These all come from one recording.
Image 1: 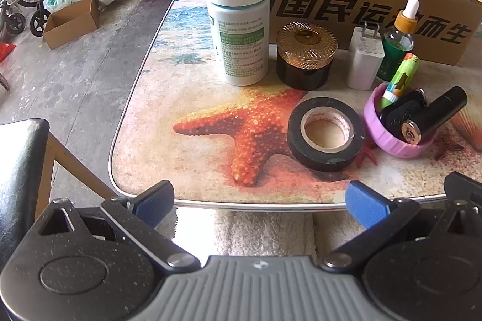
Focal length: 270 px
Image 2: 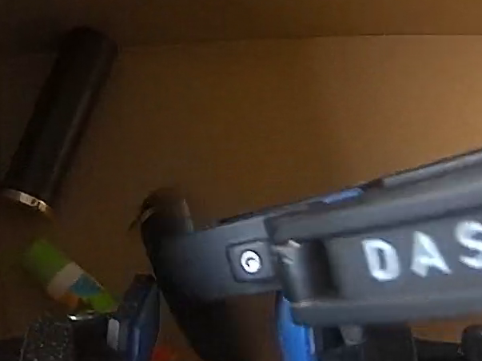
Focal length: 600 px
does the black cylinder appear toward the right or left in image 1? right
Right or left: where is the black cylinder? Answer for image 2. left
